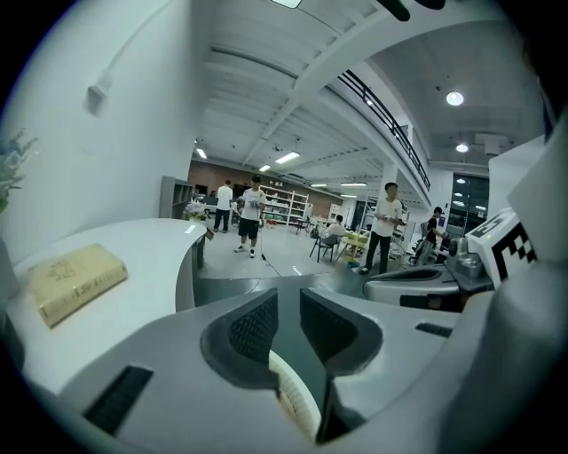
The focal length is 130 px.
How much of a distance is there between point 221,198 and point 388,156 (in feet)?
13.737

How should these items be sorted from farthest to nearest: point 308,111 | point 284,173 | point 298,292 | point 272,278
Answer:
point 284,173 → point 308,111 → point 272,278 → point 298,292

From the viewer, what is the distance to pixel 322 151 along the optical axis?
3322mm

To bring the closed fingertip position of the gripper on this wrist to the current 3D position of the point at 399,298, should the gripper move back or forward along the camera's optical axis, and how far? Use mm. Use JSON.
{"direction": "back", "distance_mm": 18}

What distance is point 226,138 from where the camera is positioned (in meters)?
3.423

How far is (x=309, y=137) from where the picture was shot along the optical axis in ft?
9.103

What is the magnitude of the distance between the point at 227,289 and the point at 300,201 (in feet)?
14.428

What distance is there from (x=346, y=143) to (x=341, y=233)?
217.9 cm

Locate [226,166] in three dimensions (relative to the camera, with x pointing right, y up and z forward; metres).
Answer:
(-2.289, 2.265, 4.747)

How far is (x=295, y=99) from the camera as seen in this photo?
1391mm

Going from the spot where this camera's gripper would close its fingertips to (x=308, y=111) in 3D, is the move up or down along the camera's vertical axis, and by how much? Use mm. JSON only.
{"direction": "up", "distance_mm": 1960}

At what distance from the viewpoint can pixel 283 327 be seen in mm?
928

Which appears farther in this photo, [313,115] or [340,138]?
[340,138]

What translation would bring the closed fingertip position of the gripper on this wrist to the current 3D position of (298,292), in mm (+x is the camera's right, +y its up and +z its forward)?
(148, -751, 1357)

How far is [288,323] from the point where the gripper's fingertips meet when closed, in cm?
118.1

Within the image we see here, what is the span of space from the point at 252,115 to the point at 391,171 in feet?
10.322

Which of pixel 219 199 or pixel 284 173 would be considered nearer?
pixel 219 199

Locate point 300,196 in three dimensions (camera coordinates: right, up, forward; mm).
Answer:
(587, 1081, 5127)

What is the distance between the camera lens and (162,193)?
1.005 m

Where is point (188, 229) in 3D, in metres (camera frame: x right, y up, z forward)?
(-0.518, -0.028, 0.625)

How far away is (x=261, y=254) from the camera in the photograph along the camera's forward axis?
2.920 m

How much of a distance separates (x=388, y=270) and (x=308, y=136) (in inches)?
144.13

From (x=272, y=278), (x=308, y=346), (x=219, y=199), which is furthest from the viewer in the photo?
(x=219, y=199)

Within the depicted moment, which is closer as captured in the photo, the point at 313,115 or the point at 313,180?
the point at 313,115

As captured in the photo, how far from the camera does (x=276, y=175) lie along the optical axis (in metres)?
5.157

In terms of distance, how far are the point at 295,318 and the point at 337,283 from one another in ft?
3.322

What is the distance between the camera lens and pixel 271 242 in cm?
389.5
